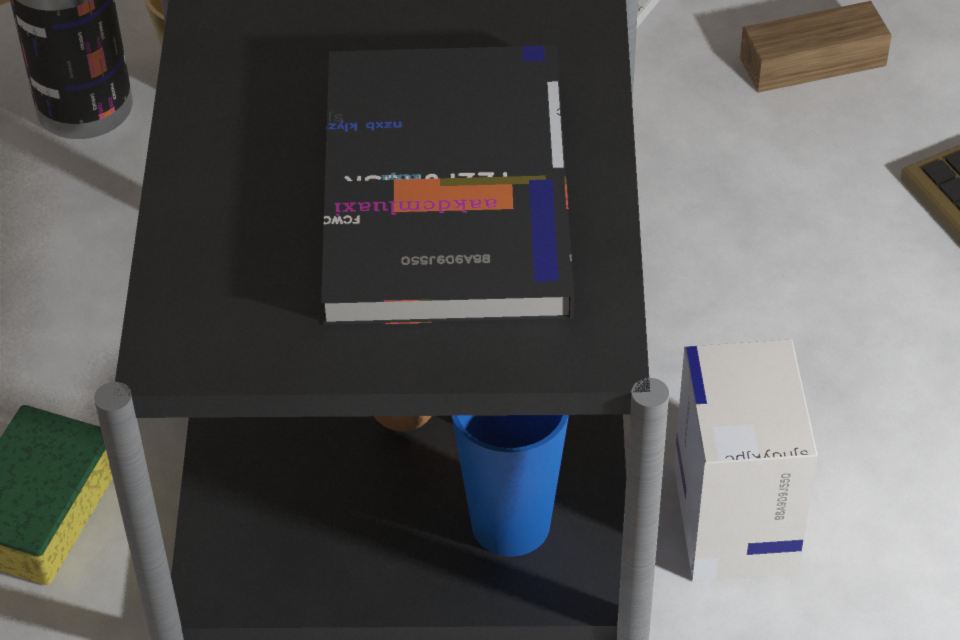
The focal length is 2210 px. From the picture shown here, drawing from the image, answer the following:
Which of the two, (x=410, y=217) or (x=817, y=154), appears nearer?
(x=410, y=217)

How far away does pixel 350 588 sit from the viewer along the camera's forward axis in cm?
127.7

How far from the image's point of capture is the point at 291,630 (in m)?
1.262

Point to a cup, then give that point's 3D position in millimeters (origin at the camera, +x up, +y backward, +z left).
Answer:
(510,477), at (-87, -1219, -17)

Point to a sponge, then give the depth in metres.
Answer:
(47, 489), 1.303 metres

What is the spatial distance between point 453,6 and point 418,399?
29.0 centimetres

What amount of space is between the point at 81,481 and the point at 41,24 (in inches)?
13.29

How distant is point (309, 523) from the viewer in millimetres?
1307

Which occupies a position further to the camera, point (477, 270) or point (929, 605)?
point (929, 605)

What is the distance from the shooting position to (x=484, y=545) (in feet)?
4.238

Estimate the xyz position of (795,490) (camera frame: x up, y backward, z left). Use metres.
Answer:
(-0.096, -1.235, -0.177)

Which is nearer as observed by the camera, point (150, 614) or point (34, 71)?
point (150, 614)

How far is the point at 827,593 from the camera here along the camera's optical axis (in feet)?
4.236

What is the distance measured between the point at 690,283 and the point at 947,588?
27.6cm

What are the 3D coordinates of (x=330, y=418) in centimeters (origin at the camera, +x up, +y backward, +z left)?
(-6.1, -135.9, 9.2)

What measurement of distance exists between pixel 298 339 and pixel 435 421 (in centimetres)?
24.9

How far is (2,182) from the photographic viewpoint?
4.987 ft

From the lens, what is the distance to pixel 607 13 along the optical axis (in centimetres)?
128.0

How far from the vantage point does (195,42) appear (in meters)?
1.269
